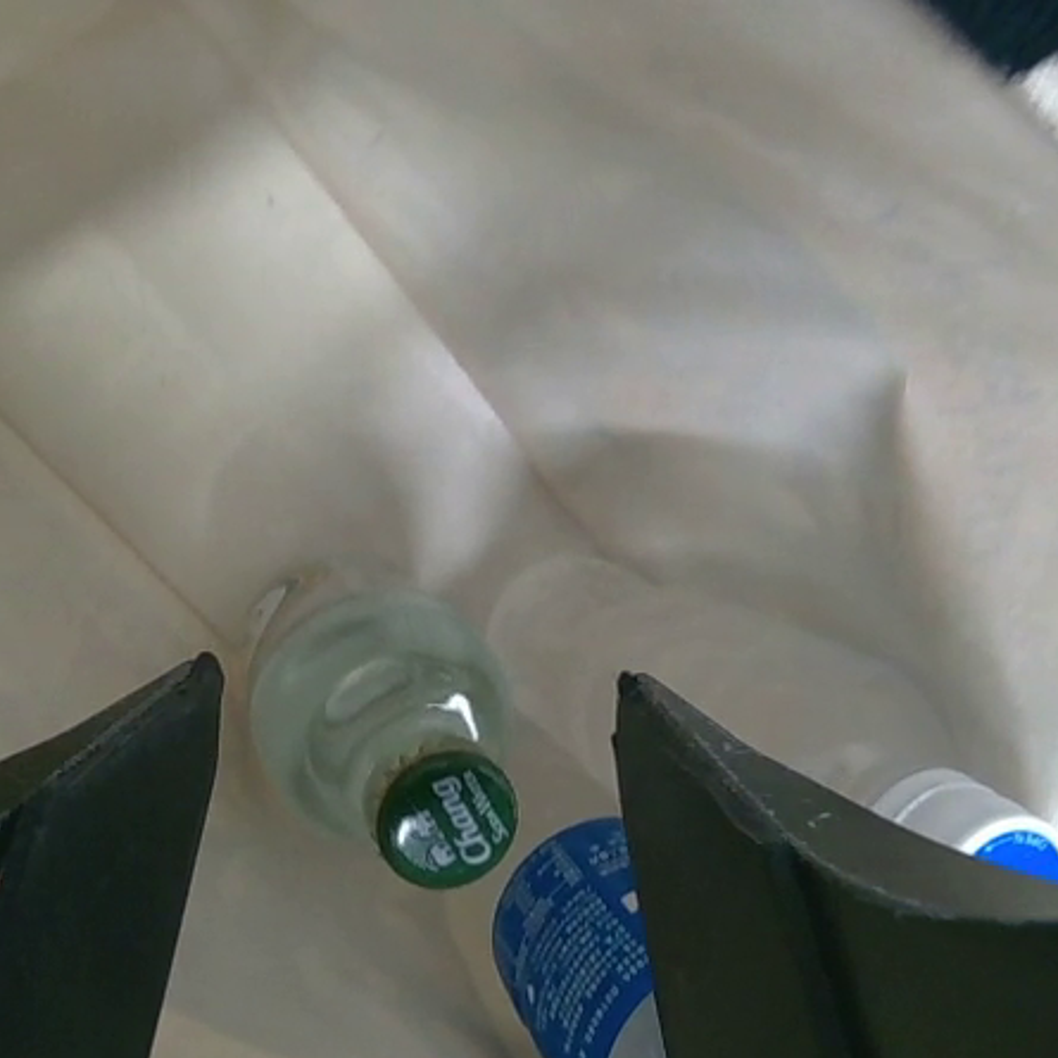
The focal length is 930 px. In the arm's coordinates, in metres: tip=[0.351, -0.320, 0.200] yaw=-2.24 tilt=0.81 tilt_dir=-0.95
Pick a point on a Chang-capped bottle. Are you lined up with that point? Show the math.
Chang-capped bottle: pixel (379, 695)
Spot straight below the gripper: (347, 619)
Gap right in the image ≈ 0.004 m
Gap up in the image ≈ -0.013 m
Image right, in the arm's axes = (cos(yaw), sin(yaw)) = (cos(-2.24), sin(-2.24)) = (-0.620, -0.784)
Image up, in the arm's axes = (-sin(yaw), cos(yaw)) = (0.784, -0.620)
Move = gap right × image right + gap up × image up = 0.004 × (-0.620, -0.784) + (-0.013) × (0.784, -0.620) = (-0.013, 0.005) m
New position = tip + move = (0.351, -0.320) + (-0.013, 0.005) = (0.338, -0.315) m
Distance to move = √((-0.013)² + 0.005²) = 0.014 m
Lined up (within 0.02 m)? 0.014 < 0.02, so yes
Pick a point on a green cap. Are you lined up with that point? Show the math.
Green cap: pixel (448, 814)
Spot straight below the gripper: (347, 619)
Gap right in the image ≈ 0.010 m
Gap up in the image ≈ -0.028 m
Image right, in the arm's axes = (cos(yaw), sin(yaw)) = (cos(-2.24), sin(-2.24)) = (-0.620, -0.784)
Image up, in the arm's axes = (-sin(yaw), cos(yaw)) = (0.784, -0.620)
Move = gap right × image right + gap up × image up = 0.010 × (-0.620, -0.784) + (-0.028) × (0.784, -0.620) = (-0.028, 0.010) m
New position = tip + move = (0.351, -0.320) + (-0.028, 0.010) = (0.323, -0.310) m
Distance to move = √((-0.028)² + 0.010²) = 0.030 m
Lined up (within 0.02 m)? 0.030 ≥ 0.02, so no
